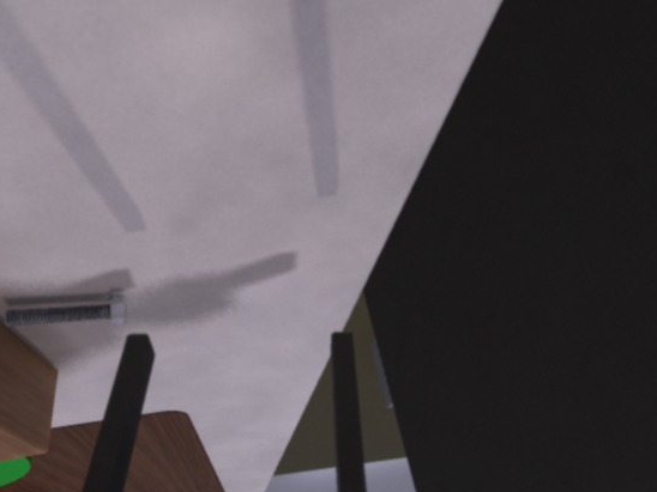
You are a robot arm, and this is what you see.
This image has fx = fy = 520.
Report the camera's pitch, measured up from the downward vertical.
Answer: about 56 degrees
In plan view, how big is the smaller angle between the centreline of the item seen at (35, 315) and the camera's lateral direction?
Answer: about 11 degrees
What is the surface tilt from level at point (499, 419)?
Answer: about 90 degrees
